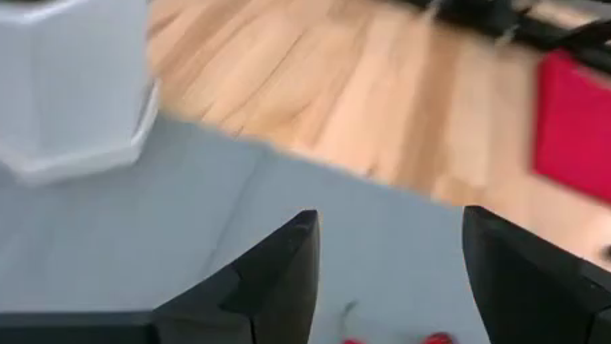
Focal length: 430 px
how far away is point (x=571, y=202) from the camera in this shot
I need it in centimeters. No need to be exact. Just the number.

38

80 cm — is point (x=523, y=20) closer than that to the camera? Reply YES or NO.

YES

Which has the larger distance to the camera, point (x=463, y=283) or point (x=223, y=28)?

point (x=223, y=28)

Answer this for the image: point (x=326, y=26) closer to the camera than point (x=313, y=249)? Reply YES or NO.

NO

How far is point (x=36, y=200) from where the picture was taken in centimeters? No need to be exact. Just the number.

31

